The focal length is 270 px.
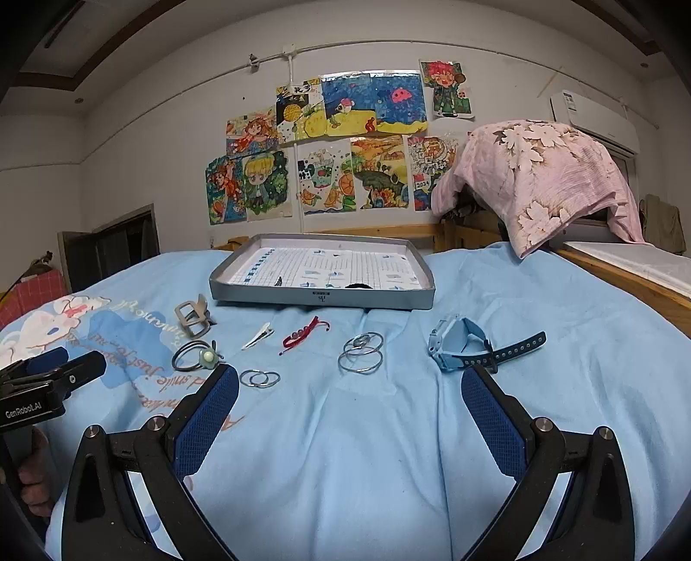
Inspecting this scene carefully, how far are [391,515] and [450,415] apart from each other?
9.1cm

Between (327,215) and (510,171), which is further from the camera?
(327,215)

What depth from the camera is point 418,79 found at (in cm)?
98.7

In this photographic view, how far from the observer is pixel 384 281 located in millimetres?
452

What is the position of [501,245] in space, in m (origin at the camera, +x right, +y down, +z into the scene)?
(0.321, -0.095, 0.485)

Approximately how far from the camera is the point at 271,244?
589 mm

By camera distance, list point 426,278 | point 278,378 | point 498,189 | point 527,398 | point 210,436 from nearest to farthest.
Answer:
point 210,436
point 527,398
point 278,378
point 426,278
point 498,189

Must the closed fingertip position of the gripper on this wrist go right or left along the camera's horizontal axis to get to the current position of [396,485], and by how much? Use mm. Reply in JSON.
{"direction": "right", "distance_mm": 28}

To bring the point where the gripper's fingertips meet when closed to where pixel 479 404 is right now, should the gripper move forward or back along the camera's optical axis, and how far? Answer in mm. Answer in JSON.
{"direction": "back", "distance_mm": 43}

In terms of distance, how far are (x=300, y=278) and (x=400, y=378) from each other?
0.277 meters

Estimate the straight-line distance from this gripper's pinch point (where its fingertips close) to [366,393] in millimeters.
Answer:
98

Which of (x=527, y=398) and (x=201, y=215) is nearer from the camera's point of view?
(x=527, y=398)

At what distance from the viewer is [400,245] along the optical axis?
0.579 meters

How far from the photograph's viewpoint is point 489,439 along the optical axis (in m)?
0.074

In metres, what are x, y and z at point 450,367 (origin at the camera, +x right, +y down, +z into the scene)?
(0.093, 0.069, 0.222)

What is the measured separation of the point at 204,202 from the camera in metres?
1.281

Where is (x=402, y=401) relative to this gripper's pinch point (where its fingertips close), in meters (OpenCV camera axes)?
(0.043, 0.053, 0.070)

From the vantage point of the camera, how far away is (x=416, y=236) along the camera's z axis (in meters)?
1.198

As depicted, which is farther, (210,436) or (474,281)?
(474,281)

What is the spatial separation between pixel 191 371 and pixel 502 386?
0.310 meters

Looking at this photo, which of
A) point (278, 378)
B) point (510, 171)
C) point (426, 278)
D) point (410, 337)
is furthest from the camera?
point (510, 171)

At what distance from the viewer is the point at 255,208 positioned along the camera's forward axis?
127.1 cm

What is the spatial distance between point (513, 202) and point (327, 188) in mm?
943

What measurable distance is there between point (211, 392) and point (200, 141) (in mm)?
1618

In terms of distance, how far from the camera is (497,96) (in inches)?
37.55

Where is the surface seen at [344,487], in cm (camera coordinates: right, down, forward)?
(-0.2, 11.6, 12.6)

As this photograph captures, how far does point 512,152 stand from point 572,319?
0.463 metres
